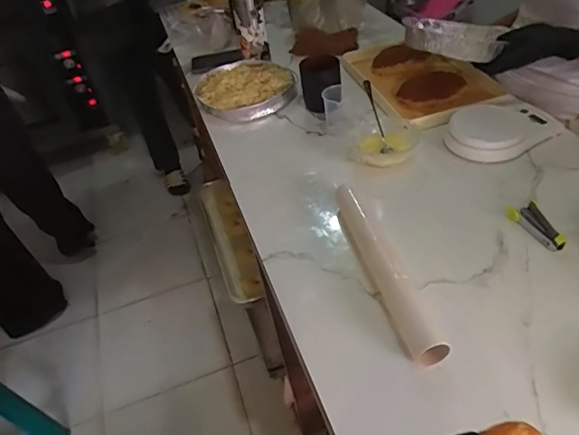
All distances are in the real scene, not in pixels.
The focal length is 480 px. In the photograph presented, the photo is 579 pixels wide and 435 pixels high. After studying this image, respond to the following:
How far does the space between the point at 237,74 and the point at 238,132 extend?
5.21 inches

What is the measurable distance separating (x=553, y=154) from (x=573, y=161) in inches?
1.26

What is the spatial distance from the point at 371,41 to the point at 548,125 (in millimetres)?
552

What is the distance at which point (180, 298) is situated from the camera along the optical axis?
68.26 inches

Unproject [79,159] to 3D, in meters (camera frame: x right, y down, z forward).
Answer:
(-1.109, -0.305, 2.604)

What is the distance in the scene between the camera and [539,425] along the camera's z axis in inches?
18.62

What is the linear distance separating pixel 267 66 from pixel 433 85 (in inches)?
14.58

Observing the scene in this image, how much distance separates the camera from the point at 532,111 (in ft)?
2.77

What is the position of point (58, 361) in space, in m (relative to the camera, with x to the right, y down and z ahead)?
(-0.780, 0.488, 1.675)

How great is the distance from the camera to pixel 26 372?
1.66 meters

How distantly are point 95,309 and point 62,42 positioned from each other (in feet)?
3.32

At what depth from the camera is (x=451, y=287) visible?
0.61 m

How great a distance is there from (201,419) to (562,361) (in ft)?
3.67

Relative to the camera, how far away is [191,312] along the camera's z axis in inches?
67.13

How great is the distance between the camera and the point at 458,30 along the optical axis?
0.96 meters

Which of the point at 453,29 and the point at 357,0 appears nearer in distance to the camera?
the point at 453,29

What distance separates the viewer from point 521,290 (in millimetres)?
597

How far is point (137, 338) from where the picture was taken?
1.68 m

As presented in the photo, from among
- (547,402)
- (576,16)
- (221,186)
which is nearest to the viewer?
(547,402)

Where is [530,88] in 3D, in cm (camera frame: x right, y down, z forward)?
(45.5, -24.3, 87.7)

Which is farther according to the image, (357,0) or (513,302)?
(357,0)

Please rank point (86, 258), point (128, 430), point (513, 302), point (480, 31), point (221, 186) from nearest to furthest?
point (513, 302)
point (480, 31)
point (221, 186)
point (128, 430)
point (86, 258)

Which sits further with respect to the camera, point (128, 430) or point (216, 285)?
point (216, 285)
